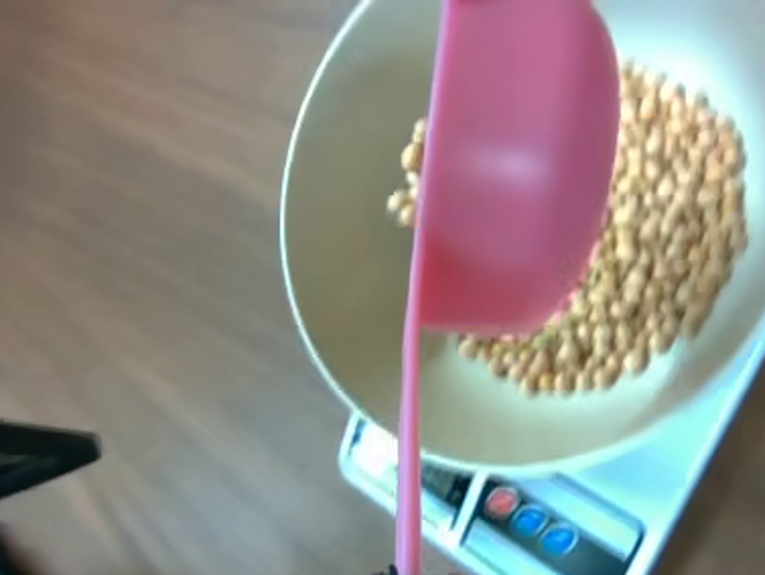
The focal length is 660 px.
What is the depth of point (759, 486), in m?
0.241
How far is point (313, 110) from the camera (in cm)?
23.3
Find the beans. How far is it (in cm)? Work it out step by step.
Position in the image: (662, 242)
Edge pixels: (544, 395), (712, 110)
Size in the image = √((712 − 544)² + (395 − 110)²) = 331 px
Physical size ≈ 10.8 cm
Depth = focal length × physical size ÷ size in the image = 660 × 10.8 ÷ 331 = 21.5 cm
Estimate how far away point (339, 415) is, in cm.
35.1
